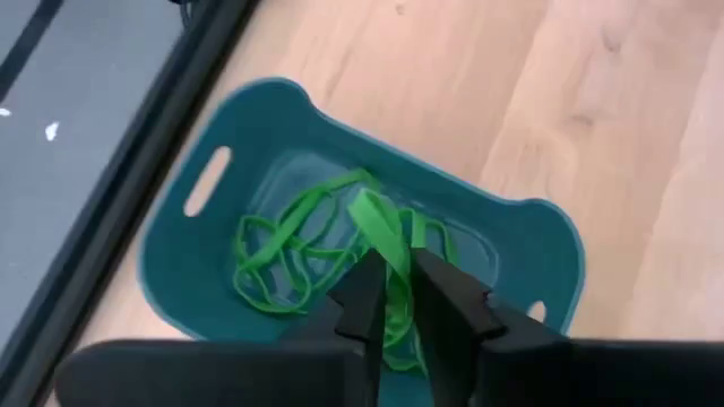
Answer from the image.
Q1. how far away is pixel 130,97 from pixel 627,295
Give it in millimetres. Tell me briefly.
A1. The distance of pixel 627,295 from pixel 130,97 is about 287 mm.

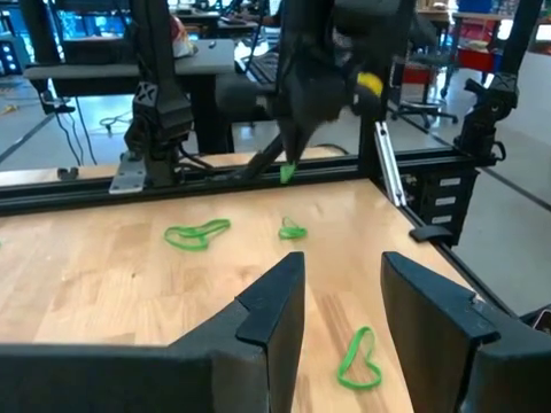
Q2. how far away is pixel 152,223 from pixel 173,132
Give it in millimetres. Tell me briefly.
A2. The distance of pixel 173,132 from pixel 152,223 is about 140 mm.

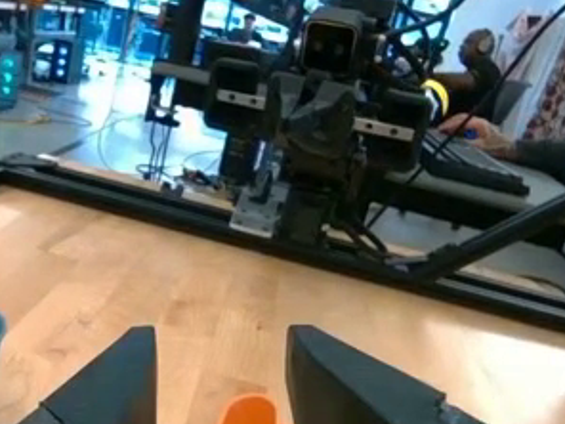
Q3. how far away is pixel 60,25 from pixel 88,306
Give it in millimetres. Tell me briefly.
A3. The distance of pixel 88,306 from pixel 60,25 is about 4454 mm.

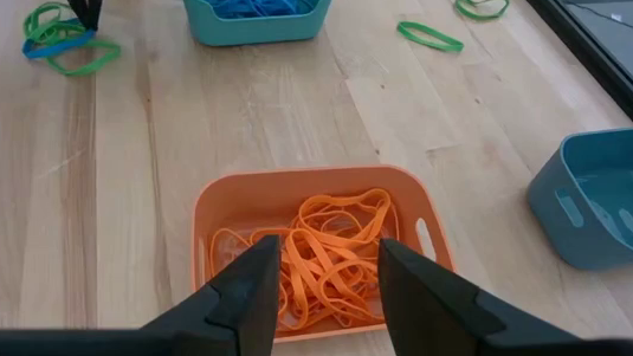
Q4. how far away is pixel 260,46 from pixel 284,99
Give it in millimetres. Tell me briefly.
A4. The distance of pixel 284,99 from pixel 260,46 is about 77 mm.

